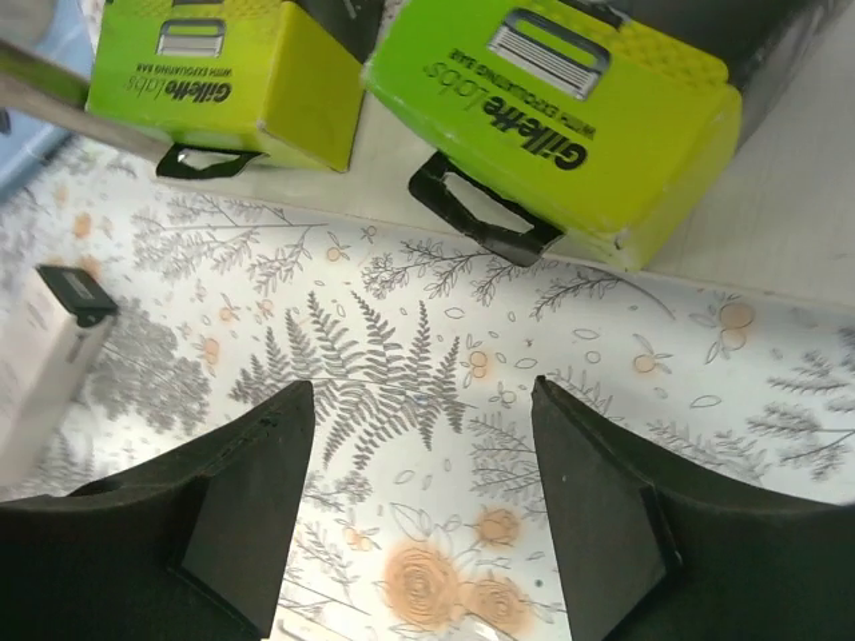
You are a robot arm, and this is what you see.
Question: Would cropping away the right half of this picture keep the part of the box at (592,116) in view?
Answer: no

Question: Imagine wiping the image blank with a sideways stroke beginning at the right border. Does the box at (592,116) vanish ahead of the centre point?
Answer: yes

